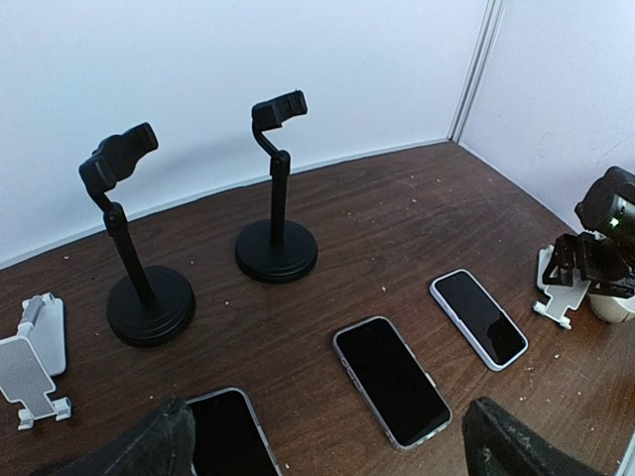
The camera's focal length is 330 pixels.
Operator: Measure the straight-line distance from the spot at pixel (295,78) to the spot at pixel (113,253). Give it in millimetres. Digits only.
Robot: 400
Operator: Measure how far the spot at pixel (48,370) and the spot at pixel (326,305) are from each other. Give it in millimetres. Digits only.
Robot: 347
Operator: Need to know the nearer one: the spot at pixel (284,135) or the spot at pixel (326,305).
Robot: spot at pixel (326,305)
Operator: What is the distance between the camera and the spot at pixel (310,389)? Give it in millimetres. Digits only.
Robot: 322
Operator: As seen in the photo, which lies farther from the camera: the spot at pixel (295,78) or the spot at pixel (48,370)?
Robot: spot at pixel (295,78)
